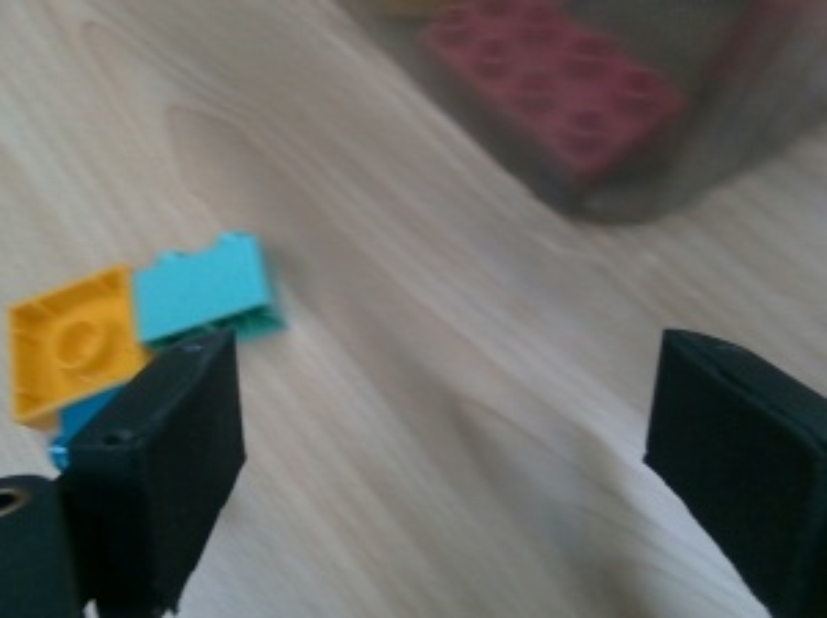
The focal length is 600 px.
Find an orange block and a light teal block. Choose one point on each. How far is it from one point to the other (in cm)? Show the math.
Orange block: pixel (72, 341), depth ≈ 14.4 cm
Light teal block: pixel (204, 287), depth ≈ 13.8 cm
Difference across the image ≈ 3.6 cm
Depth difference = 14.4 - 13.8 = 0.6 cm
Straight-line distance = sqrt(difference across the image^2 + depth difference^2) = sqrt(3.6^2 + 0.6^2) = 3.6 cm
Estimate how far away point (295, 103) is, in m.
0.18
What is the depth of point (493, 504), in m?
0.12
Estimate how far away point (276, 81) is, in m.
0.18
